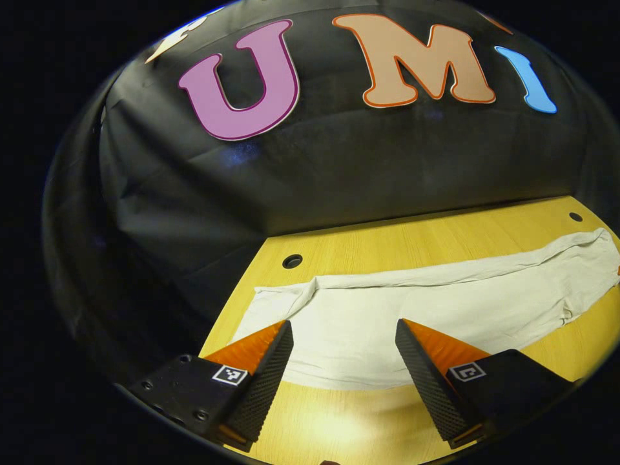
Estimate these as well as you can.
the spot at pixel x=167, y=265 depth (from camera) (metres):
0.58
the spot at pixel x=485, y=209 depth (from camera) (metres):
0.40
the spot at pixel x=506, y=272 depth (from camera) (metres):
0.23
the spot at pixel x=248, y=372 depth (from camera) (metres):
0.07
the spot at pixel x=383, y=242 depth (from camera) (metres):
0.45
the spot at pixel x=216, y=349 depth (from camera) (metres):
0.33
